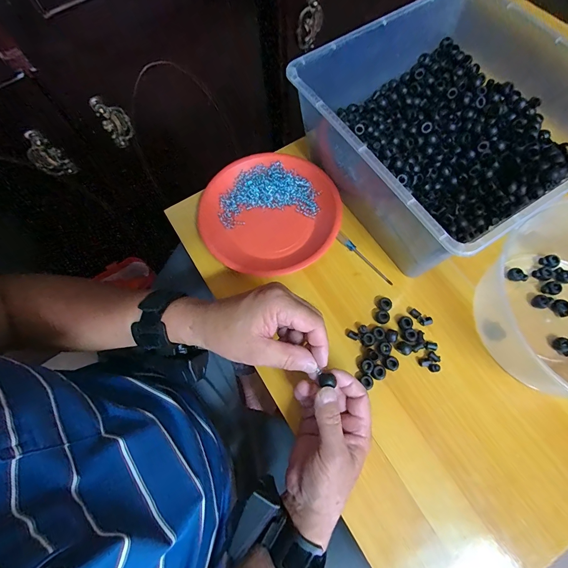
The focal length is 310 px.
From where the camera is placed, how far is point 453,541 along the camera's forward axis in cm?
32.9

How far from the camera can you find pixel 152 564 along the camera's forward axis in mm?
248

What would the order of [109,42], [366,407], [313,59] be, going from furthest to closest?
1. [109,42]
2. [313,59]
3. [366,407]

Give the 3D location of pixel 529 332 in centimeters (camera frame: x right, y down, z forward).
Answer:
(30.8, 6.1, 39.5)

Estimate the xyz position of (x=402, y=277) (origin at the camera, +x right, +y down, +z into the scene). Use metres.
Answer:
(0.166, -0.010, 0.439)

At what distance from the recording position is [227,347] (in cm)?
28.7

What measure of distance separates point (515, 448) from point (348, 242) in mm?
310

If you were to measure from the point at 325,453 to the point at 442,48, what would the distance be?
1.863ft

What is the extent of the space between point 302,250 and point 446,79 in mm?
325

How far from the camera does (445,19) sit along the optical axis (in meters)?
0.43

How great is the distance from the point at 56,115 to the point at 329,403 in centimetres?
53.3

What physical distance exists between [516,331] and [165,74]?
2.050 ft

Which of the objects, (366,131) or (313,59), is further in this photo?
(366,131)

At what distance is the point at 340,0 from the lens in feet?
1.73

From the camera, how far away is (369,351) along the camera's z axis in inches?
15.40

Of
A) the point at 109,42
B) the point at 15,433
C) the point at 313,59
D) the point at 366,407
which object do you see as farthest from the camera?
the point at 109,42

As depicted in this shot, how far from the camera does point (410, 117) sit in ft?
1.50

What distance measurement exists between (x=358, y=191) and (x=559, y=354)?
1.054 feet

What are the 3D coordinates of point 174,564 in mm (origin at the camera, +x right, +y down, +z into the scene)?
(-96, 244, 273)

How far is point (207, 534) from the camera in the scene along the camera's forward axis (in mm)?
316

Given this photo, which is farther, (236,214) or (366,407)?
(236,214)

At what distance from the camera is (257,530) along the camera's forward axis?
295 mm

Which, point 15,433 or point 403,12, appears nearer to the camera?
point 15,433
